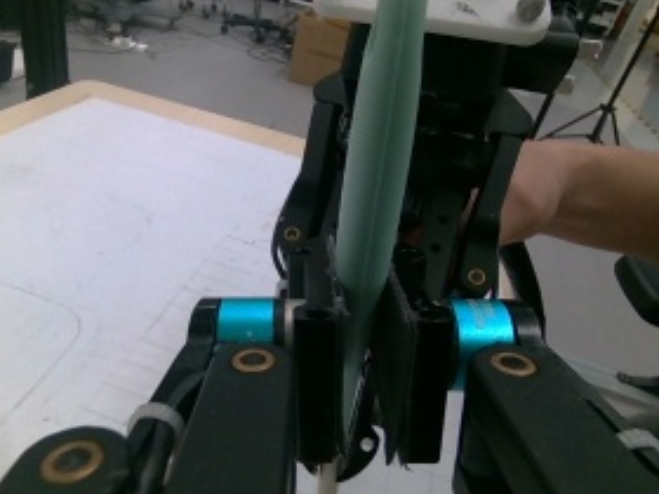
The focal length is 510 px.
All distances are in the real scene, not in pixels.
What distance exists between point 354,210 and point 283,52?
365.9 centimetres

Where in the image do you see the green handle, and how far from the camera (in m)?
(380, 175), 0.083 m

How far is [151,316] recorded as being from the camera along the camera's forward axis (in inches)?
13.19

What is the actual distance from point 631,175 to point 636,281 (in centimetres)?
18.2

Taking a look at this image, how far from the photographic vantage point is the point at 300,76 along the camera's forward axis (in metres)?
2.960

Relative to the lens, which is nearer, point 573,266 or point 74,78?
point 573,266

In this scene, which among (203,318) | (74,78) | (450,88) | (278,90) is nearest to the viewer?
(203,318)

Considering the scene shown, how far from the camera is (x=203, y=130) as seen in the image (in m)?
0.602

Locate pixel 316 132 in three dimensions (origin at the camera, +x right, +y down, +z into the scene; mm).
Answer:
(-5, -39, 178)

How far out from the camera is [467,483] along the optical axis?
2.97 inches

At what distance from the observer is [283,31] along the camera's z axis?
12.479ft

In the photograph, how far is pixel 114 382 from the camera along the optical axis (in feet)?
0.937

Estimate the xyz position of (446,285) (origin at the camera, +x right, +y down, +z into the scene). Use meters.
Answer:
(0.036, 0.012, 0.161)

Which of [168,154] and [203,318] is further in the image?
[168,154]

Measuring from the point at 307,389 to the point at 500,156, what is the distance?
123 mm

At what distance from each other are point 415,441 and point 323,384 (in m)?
0.018

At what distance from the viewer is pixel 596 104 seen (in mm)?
3942

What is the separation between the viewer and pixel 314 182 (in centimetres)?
17.5
